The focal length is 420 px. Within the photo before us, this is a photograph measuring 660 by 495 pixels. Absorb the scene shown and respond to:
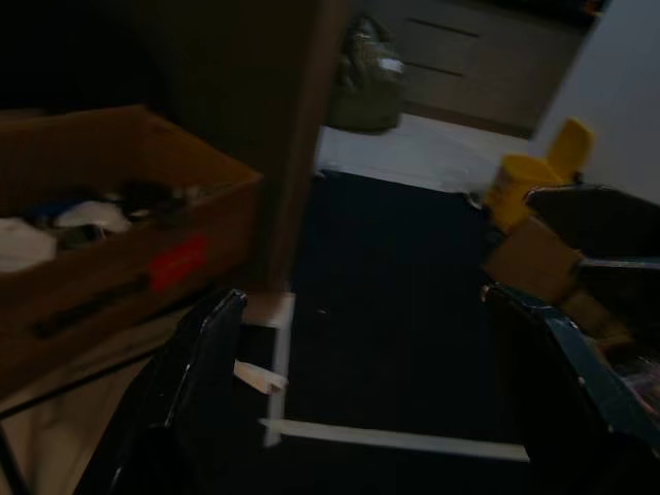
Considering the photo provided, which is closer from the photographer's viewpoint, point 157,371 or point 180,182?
point 157,371

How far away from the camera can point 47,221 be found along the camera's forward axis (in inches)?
23.23

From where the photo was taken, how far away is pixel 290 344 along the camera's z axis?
101.3 cm

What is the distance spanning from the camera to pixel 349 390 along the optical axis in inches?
37.36

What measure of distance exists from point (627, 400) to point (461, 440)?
966mm

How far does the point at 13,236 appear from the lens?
534mm

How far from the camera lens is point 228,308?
100 mm

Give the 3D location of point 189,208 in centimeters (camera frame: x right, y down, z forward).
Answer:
(-17.8, -4.3, 51.2)

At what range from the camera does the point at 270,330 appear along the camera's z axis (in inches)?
40.85

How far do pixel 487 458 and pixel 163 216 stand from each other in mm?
830

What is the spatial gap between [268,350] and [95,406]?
367mm

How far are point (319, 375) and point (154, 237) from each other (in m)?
0.594

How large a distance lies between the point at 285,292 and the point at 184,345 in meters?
1.075

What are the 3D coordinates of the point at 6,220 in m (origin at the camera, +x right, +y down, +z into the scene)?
(-0.436, -0.032, 0.552)

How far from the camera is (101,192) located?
722 millimetres

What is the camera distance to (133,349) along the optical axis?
921mm

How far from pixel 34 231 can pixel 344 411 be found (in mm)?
669

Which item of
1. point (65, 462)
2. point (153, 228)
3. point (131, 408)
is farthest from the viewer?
point (65, 462)

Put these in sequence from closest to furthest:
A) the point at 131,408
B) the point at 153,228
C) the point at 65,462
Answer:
1. the point at 131,408
2. the point at 153,228
3. the point at 65,462

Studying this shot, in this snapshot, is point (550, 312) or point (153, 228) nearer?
point (550, 312)

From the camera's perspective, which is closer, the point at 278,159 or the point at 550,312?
the point at 550,312

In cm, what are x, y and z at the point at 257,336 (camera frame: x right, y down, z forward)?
(-18.8, 22.3, 101.5)

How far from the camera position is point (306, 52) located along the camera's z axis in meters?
0.800
